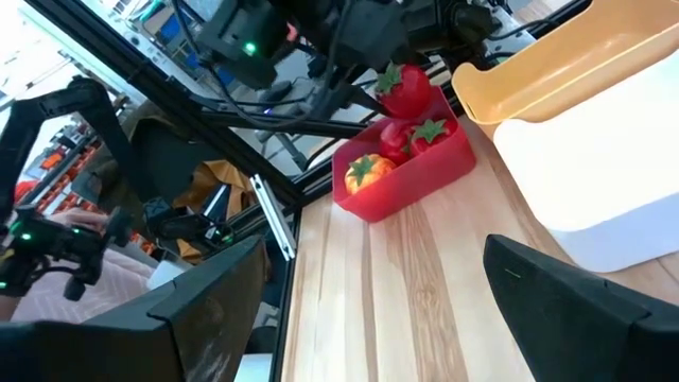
From the end effector fingertips to the red tomato at pixel (432, 133) it is 33.4 centimetres.
For the fingertips to be even with the red basket at pixel (437, 168), the arm must advance 30.7 centimetres.
